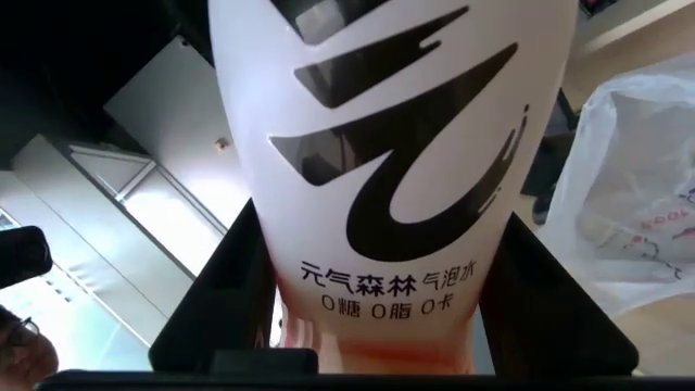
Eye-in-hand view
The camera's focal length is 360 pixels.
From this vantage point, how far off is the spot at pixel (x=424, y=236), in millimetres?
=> approximately 69 millimetres
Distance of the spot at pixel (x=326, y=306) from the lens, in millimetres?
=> approximately 83 millimetres
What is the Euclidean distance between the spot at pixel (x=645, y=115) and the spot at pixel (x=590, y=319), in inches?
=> approximately 22.2 inches
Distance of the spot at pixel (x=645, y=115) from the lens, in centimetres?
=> approximately 48.7 centimetres
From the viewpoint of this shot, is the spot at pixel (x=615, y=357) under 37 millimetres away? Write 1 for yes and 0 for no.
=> 0
